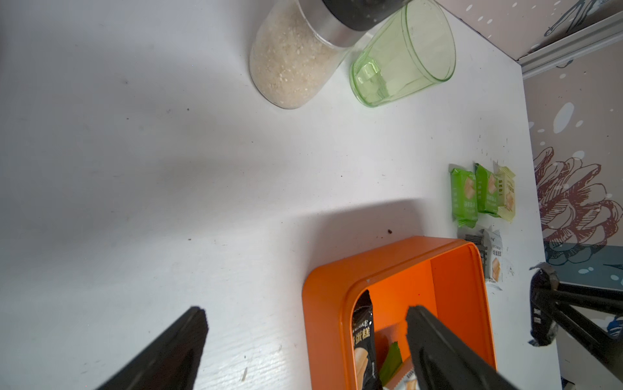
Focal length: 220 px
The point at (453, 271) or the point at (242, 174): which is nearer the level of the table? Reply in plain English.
The point at (242, 174) is lower.
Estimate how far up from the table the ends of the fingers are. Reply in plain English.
The drop is 3.4in.
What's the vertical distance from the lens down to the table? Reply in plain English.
The camera is at 6.9in.
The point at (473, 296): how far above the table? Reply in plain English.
It's 1.8in up.
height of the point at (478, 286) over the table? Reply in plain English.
Its height is 2.1in.
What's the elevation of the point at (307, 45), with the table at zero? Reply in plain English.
Its height is 2.5in.
